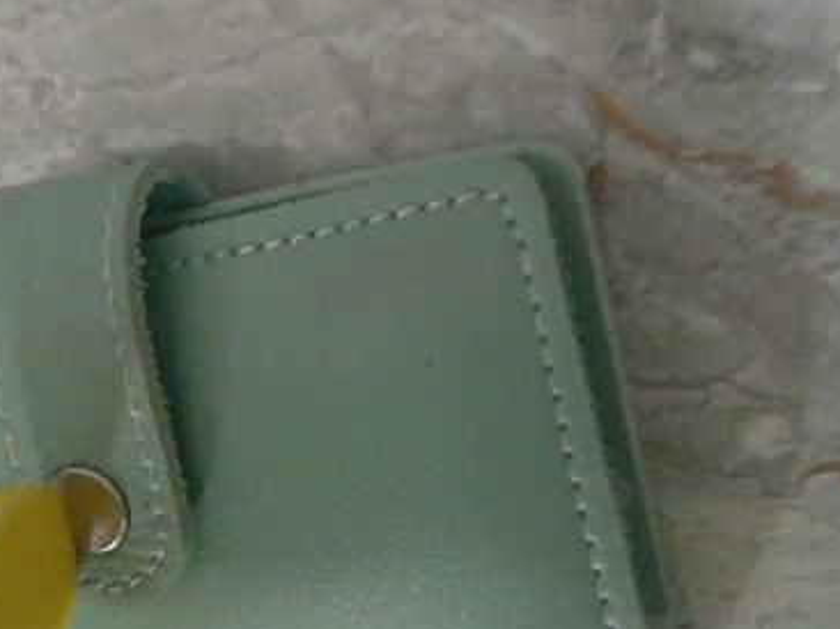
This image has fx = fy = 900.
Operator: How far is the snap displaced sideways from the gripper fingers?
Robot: About 4.2 cm left.
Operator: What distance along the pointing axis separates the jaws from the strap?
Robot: Looks like 1.2 cm.
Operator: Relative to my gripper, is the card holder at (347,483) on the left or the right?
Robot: Left, no doubt.
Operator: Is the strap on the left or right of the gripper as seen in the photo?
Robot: The strap? left.
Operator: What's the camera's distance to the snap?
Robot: Around 9.8 cm.
